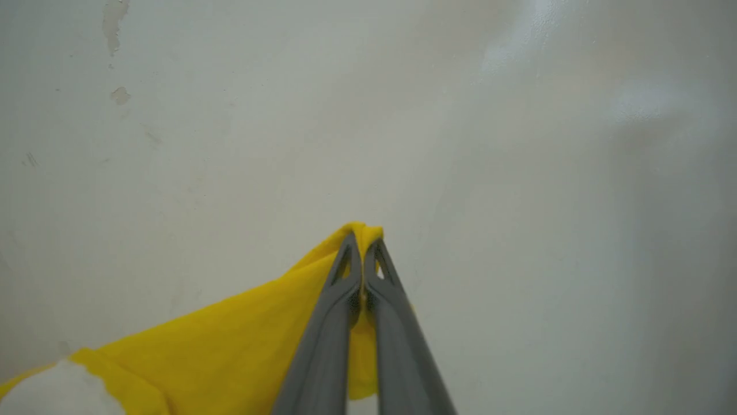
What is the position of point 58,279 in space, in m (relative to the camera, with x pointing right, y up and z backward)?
(-0.279, -0.067, -0.246)

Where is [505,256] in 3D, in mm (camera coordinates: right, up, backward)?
(153, -56, -315)

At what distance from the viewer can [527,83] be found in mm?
338

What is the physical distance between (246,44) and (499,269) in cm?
35.7

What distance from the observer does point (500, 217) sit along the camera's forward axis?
31.8 cm

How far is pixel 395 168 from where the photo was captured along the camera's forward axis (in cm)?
30.3

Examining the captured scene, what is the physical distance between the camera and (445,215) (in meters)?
0.31

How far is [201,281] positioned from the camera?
264 millimetres

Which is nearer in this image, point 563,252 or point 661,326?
point 563,252

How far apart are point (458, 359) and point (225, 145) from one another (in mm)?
323

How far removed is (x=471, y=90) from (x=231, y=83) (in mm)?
258

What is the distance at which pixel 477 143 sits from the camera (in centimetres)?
32.1

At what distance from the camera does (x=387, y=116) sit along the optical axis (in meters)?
0.31

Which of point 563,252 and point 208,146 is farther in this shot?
point 563,252

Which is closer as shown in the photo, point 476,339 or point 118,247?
point 118,247

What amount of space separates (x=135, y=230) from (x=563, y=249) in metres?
0.45

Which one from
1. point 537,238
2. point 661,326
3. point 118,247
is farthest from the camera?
point 661,326

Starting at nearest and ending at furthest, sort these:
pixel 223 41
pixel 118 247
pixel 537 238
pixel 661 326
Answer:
pixel 118 247, pixel 223 41, pixel 537 238, pixel 661 326

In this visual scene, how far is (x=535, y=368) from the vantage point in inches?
12.33

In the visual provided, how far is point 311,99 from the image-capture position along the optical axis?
29.4 centimetres

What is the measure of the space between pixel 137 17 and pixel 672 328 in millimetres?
746

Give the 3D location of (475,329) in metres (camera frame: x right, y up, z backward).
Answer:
(0.117, -0.133, -0.303)

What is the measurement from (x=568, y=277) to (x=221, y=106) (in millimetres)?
421
